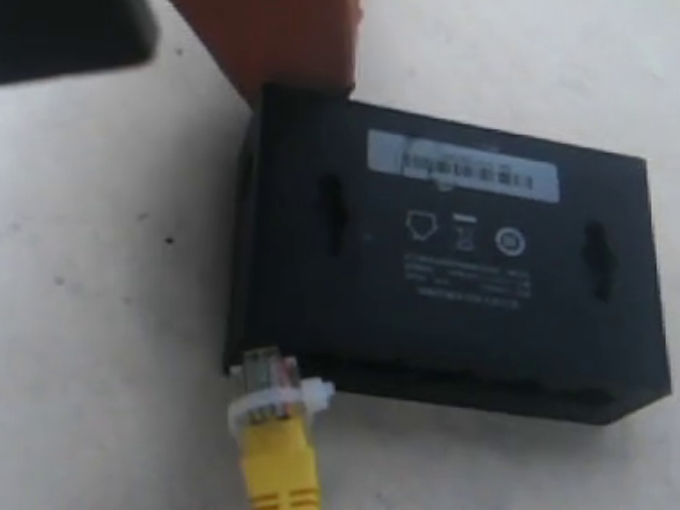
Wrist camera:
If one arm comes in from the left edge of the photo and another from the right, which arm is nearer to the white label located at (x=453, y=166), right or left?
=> right
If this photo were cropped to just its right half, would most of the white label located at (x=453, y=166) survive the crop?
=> yes
